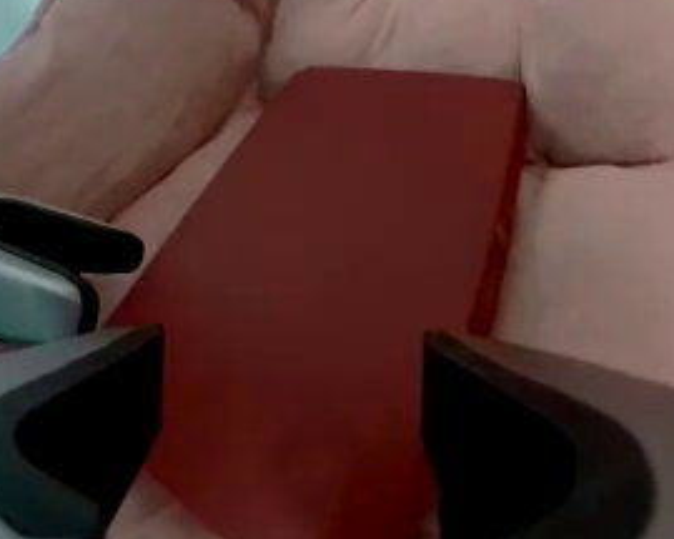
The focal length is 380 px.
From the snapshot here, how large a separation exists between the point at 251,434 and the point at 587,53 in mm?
253

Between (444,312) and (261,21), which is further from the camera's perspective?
(261,21)

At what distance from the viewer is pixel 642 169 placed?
0.551ft

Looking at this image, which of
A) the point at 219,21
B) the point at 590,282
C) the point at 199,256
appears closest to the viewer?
the point at 590,282

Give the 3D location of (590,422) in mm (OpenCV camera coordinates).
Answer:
(35, 23, 51)

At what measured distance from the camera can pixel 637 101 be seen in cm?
16.0

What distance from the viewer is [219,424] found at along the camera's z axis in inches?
6.37

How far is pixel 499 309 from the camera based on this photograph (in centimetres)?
17.5

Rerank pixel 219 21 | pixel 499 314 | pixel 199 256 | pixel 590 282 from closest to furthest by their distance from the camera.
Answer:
pixel 590 282 → pixel 499 314 → pixel 199 256 → pixel 219 21

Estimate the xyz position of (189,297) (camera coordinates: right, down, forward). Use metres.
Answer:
(-0.077, 0.017, 0.194)

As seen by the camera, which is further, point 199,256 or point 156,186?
point 156,186

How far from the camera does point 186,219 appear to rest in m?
0.22

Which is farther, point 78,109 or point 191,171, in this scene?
point 191,171

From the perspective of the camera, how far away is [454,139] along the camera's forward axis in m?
0.20

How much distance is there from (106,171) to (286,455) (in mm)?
225

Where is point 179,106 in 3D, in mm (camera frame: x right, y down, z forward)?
(-128, -126, 266)

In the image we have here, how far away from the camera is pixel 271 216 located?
8.11 inches

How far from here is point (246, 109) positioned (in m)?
0.32

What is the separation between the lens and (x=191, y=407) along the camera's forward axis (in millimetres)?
167

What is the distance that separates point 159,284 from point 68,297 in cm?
8.7

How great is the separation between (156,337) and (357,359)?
0.09m

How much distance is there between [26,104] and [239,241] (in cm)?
19.1

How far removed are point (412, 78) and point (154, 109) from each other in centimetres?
19.8
